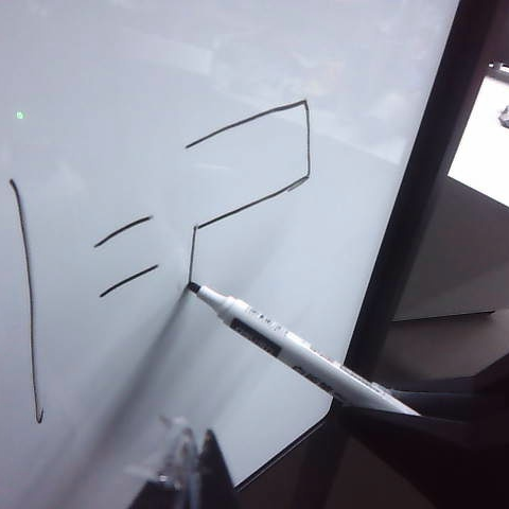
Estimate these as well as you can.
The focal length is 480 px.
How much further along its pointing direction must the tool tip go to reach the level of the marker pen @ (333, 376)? 4.3in
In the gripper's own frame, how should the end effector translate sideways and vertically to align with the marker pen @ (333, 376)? 2.0in to the right; 3.3in down
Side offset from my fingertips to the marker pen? 2.0in to the right
